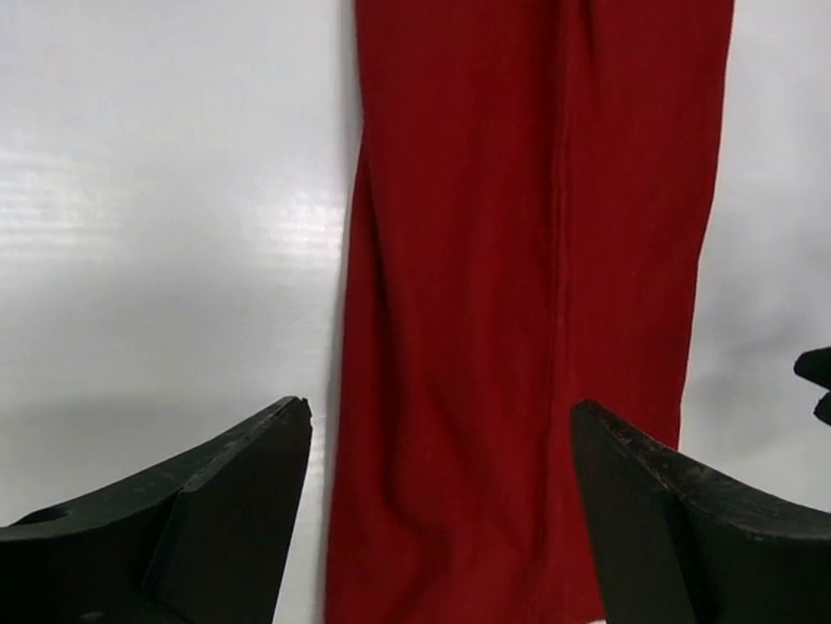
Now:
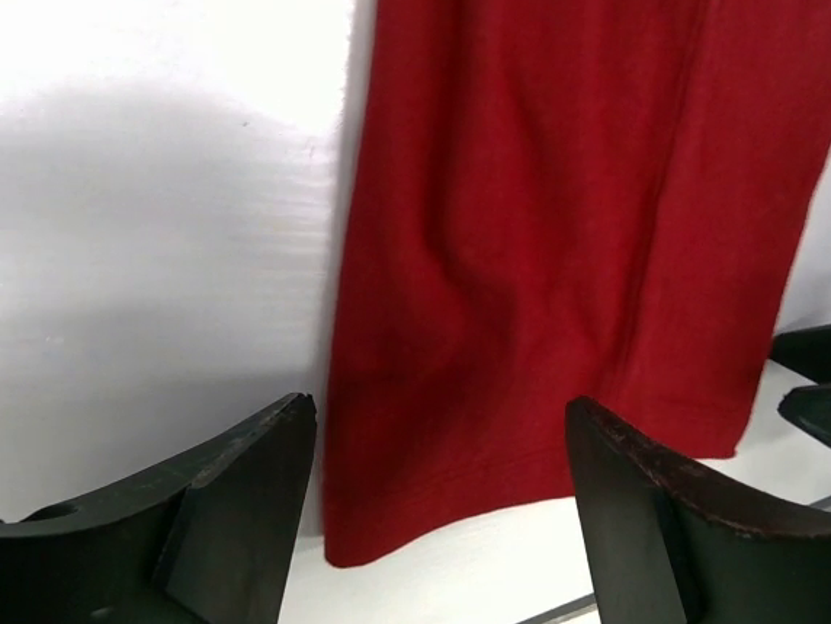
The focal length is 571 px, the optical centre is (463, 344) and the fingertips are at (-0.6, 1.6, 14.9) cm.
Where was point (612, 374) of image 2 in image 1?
[535, 566]
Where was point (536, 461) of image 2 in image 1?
out of view
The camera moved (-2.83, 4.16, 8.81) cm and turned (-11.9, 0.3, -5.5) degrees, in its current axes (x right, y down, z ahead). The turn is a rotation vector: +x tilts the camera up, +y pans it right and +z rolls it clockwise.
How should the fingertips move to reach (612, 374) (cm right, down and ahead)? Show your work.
Same point in image 1: (535, 566)
Lens distortion: small
Without the rotation = (535, 566) rotated by (11.9, -0.3, 5.5) degrees = (513, 443)
Disparity in x = 513 - 612 = -99 px
Pixels from centre = 513 - 463 = 50 px
Depth = (focal length * move right - pixels from centre * move ahead) / disparity = (571 * (-2.83) - 50 * 8.81) / (-99) = (-1615.93 - 440.5) / (-99) = -2056.43 / (-99) = 20.8 cm
Right of the camera = (x - centre x) * depth / focal length = (612 - 463) * 20.8 / 571 = 5.4 cm
Down from the camera = (y - centre y) * depth / focal length = (374 - 344) * 20.8 / 571 = 1.1 cm
Offset = (right, down, depth) - fingertips = (5.4, 1.1, 20.8) - (-0.6, 1.6, 14.9) = (6.0, -0.5, 5.9) cm
Between the fingers? no
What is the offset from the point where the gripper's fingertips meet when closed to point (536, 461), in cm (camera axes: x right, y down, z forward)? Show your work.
Same point in image 1: out of view, so can't triangulate
Estimated depth ~ 20.5 cm
Right of the camera = (x - centre x) * depth / focal length = (536 - 463) * 20.5 / 571 = 2.6 cm
Down from the camera = (y - centre y) * depth / focal length = (461 - 344) * 20.5 / 571 = 4.2 cm
Offset = (right, down, depth) - fingertips = (2.6, 4.2, 20.5) - (-0.6, 1.6, 14.9) = (3.2, 2.6, 5.6) cm
Between the fingers? no
